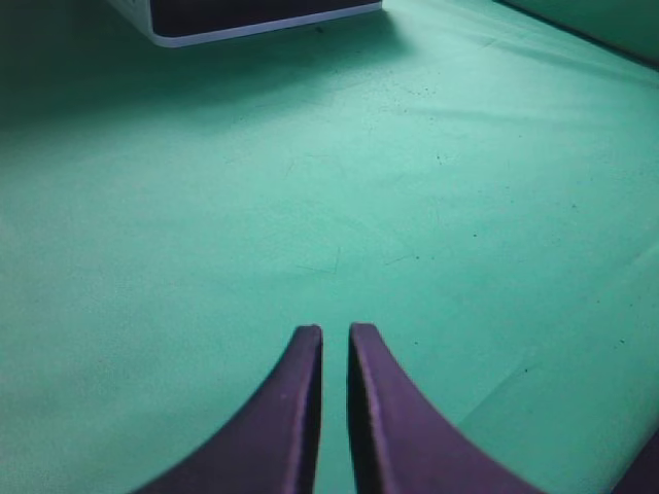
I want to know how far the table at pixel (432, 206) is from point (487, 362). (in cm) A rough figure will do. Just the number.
15
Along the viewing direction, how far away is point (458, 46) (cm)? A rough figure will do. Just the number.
66
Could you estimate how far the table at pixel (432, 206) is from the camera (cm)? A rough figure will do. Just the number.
42
